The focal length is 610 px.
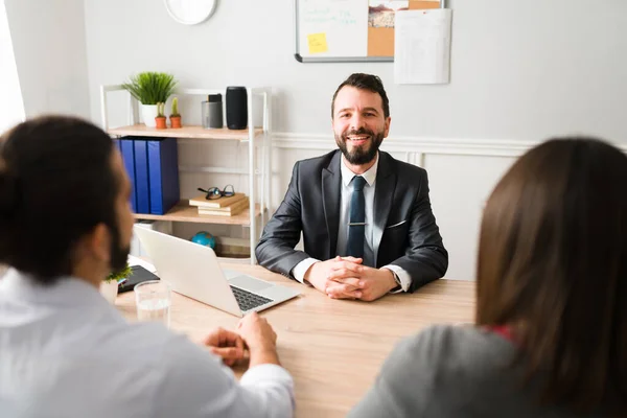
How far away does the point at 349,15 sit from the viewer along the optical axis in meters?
3.15

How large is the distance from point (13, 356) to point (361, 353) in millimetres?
720

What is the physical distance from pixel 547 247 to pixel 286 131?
2.71 meters

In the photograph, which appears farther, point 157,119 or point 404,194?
point 157,119

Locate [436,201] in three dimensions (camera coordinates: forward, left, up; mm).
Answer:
(3264, -661, 42)

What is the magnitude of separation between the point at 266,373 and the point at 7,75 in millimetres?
2435

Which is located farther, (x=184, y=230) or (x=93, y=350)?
(x=184, y=230)

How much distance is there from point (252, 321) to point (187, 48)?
94.5 inches

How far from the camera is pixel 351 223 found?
6.75ft

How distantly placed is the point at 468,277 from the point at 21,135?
278cm

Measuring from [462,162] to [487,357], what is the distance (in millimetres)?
2552

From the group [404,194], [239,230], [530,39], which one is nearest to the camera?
[404,194]

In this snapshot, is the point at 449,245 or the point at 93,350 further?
the point at 449,245

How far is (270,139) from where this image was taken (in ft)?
10.9

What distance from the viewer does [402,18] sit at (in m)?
3.09

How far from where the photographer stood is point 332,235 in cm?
208

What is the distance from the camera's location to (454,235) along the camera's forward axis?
3.27 m

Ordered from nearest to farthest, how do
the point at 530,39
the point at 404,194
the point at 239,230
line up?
the point at 404,194 < the point at 530,39 < the point at 239,230

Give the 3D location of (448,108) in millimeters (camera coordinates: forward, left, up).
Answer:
(3145, -702, 523)

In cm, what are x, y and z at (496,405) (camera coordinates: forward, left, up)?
(73, -22, -24)

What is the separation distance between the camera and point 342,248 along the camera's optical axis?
2109 mm

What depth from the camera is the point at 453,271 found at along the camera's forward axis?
3291 mm

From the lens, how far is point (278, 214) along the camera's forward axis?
2.11m
